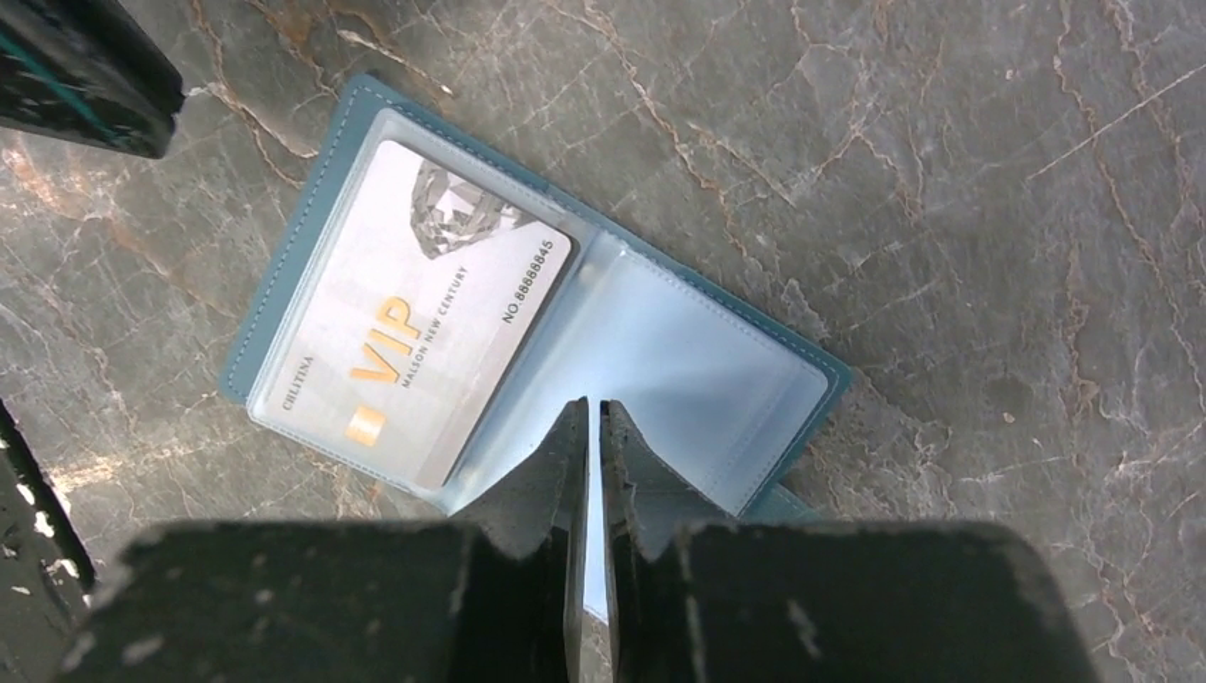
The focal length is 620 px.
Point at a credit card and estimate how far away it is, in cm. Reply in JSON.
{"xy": [437, 263], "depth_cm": 16.2}
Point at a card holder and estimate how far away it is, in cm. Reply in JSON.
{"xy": [642, 337], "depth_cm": 16.7}
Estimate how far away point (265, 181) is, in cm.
17.3
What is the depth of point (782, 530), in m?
0.03
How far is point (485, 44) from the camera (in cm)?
16.1
